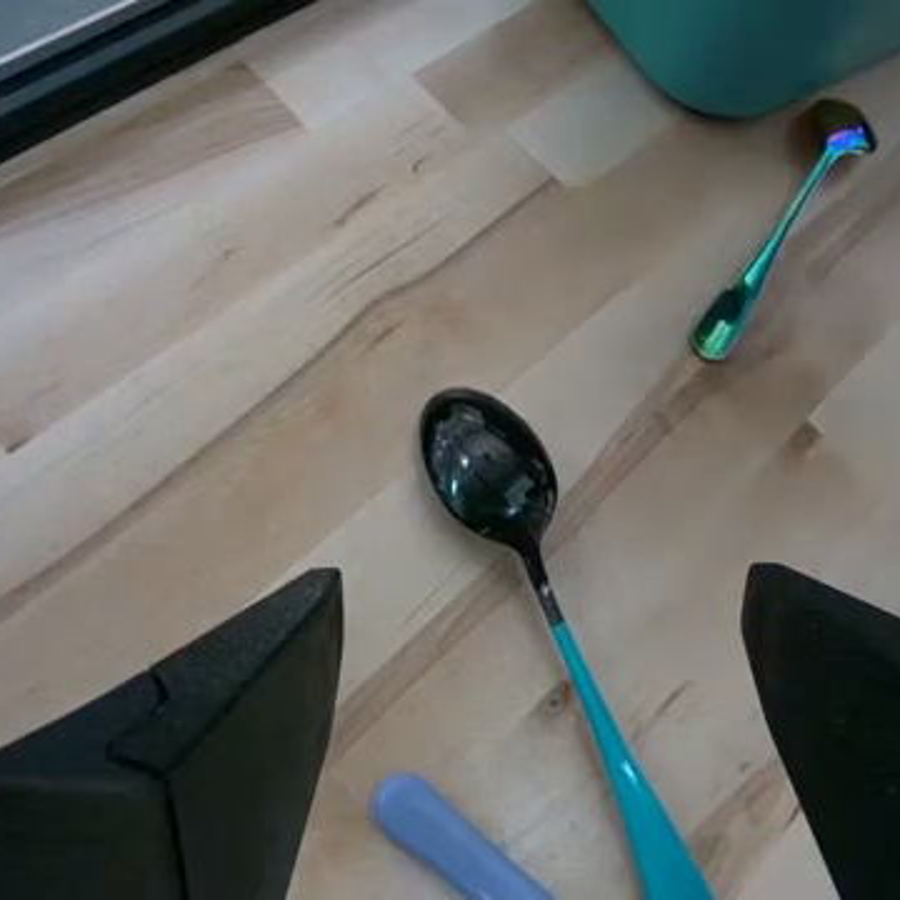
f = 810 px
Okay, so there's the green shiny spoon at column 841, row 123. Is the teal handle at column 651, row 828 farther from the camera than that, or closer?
closer
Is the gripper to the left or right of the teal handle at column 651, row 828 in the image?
left
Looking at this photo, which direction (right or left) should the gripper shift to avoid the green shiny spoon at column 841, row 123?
left
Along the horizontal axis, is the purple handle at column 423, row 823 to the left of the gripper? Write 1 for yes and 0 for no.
1
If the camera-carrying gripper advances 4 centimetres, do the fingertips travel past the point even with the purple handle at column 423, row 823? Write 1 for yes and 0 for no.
0
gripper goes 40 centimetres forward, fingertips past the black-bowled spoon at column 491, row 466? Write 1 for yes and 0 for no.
1
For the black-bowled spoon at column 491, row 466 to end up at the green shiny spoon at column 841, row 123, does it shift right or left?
right
